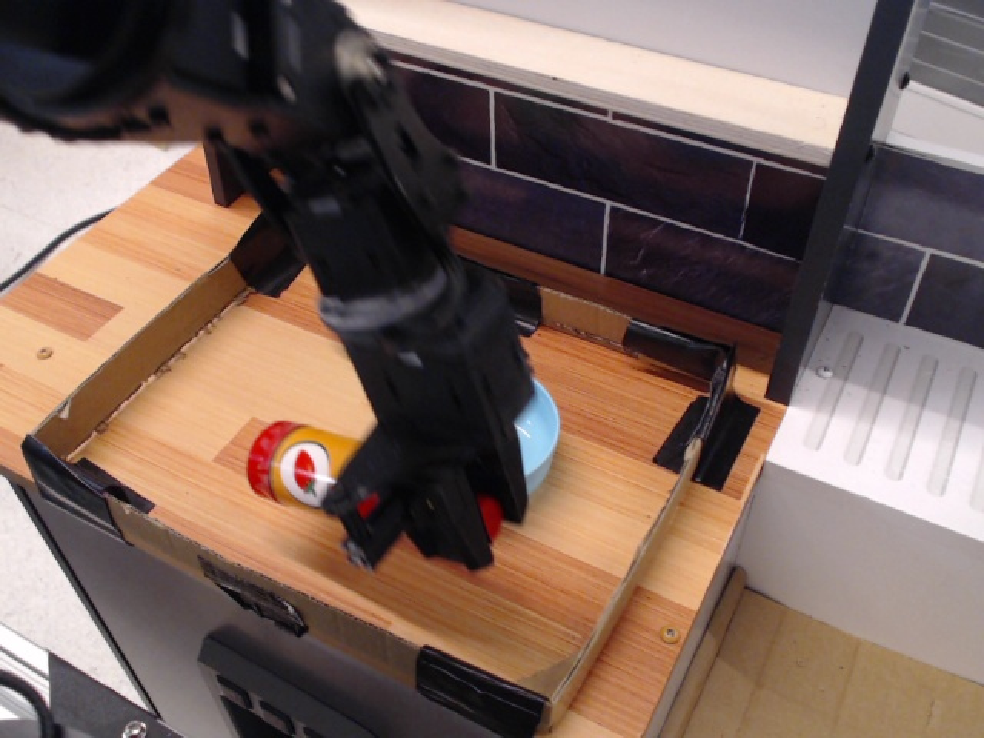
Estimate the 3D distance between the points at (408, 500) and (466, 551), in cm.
3.1
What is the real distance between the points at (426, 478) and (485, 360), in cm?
5.0
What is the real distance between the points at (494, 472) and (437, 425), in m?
0.053
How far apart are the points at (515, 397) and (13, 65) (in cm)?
16.2
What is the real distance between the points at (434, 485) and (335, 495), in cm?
3.2
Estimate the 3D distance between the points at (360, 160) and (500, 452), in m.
0.111
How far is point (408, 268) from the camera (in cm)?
26.5
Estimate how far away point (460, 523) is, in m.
0.305
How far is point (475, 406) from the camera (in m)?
0.269
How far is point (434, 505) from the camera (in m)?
0.295
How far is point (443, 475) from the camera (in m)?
0.296
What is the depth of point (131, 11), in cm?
16.0
